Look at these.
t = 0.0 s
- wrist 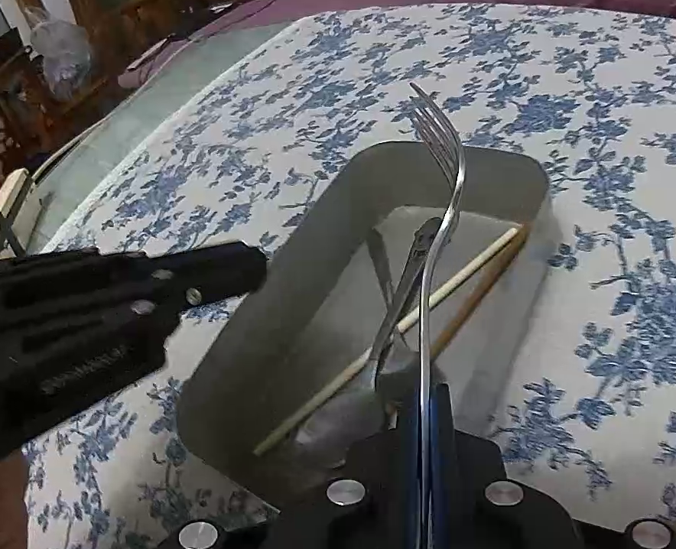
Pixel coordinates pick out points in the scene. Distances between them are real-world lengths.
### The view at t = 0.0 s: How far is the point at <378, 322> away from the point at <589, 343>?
11.5 centimetres

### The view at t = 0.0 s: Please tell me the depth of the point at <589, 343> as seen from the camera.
20.9 centimetres

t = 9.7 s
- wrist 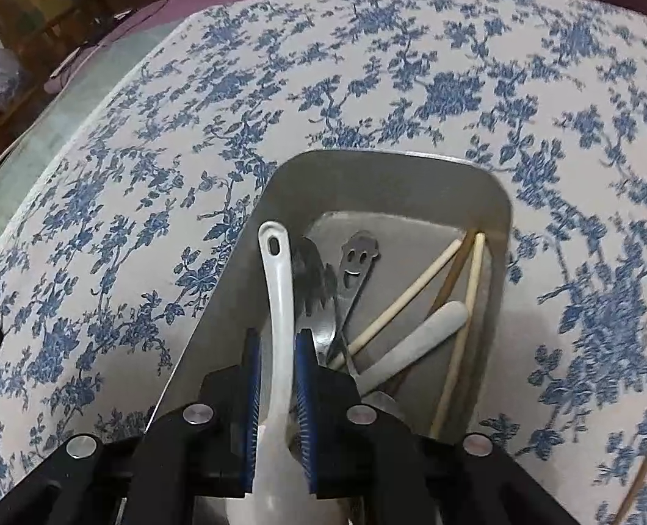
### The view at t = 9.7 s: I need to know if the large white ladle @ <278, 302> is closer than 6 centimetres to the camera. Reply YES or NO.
NO

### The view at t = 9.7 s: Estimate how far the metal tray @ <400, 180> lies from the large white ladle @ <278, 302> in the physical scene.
10.0 centimetres

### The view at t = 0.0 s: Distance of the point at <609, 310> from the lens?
21.6 centimetres

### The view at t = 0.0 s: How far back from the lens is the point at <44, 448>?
29.7 centimetres

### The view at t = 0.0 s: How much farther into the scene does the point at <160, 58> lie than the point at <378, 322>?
106.4 centimetres

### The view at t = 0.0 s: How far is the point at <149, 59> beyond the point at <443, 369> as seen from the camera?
115.1 centimetres

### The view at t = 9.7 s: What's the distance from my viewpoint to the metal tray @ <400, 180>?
19.5 centimetres

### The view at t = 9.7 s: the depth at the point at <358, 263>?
21.2 centimetres

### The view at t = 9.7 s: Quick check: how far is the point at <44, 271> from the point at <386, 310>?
32.5 centimetres

